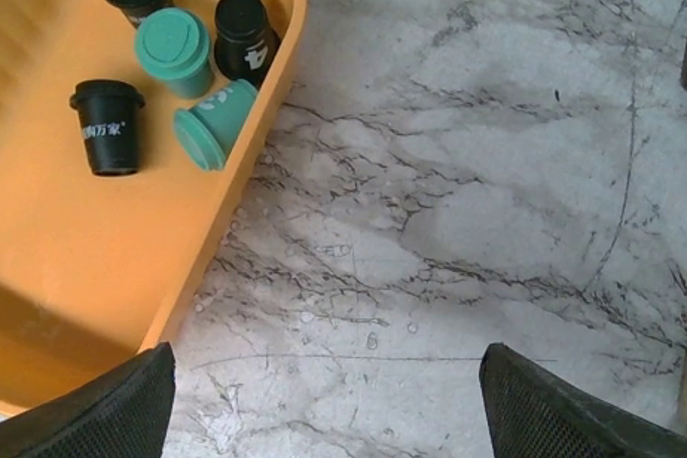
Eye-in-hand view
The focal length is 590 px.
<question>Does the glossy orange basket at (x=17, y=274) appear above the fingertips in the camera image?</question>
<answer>yes</answer>
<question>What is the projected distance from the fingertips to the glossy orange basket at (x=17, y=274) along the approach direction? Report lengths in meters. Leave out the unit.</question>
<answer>0.123</answer>
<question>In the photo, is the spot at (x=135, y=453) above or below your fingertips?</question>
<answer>below</answer>
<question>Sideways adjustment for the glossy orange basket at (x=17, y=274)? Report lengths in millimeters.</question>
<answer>164 left</answer>
